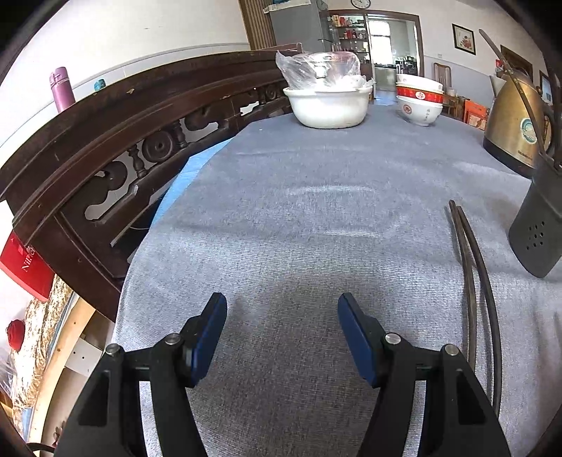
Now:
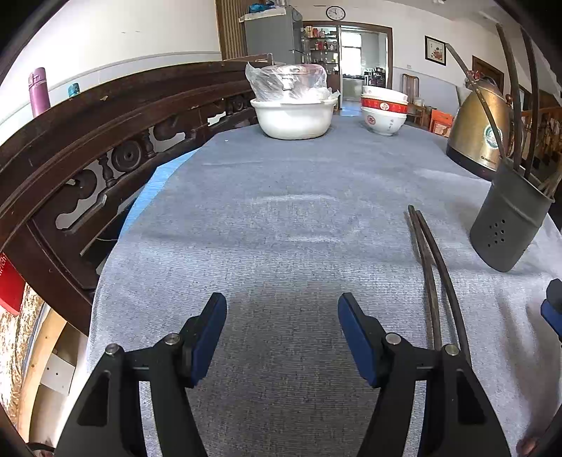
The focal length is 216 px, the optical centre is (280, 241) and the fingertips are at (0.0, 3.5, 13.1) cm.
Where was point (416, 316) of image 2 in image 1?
[453, 321]
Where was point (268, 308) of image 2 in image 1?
[303, 305]
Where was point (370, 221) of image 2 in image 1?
[410, 216]
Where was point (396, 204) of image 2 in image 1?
[436, 199]
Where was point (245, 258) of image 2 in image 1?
[281, 251]
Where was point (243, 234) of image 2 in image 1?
[279, 226]
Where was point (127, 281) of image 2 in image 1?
[157, 272]
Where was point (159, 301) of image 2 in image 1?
[189, 293]
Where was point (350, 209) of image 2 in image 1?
[389, 202]
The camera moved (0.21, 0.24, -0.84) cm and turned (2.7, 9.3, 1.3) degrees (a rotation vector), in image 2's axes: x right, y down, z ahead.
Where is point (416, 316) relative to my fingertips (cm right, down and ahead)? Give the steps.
In image 1: (453, 321)
Lens distortion: too large to triangulate
Depth by eye ≈ 12.3 cm
Right of the camera ≈ 9.6 cm
Down from the camera ≈ 5.3 cm
From the fingertips = (right, down, depth) - fingertips = (9.6, 5.3, 12.3) - (0.0, 3.5, 13.1) = (9.6, 1.8, -0.8) cm
If I closed now, would that point be between the fingertips? no
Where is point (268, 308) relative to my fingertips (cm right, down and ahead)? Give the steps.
In image 1: (303, 305)
Lens distortion: small
With the camera's turn undone = (303, 305) rotated by (-2.7, -9.3, -1.3) degrees = (269, 316)
Shift in y = 316 - 308 = 8 px, too small to triangulate
Depth by eye ≈ 14.0 cm
Right of the camera ≈ -0.8 cm
Down from the camera ≈ 4.5 cm
From the fingertips = (right, down, depth) - fingertips = (-0.8, 4.5, 14.0) - (0.0, 3.5, 13.1) = (-0.8, 1.0, 0.9) cm
If I closed now, would that point be between the fingertips? maybe
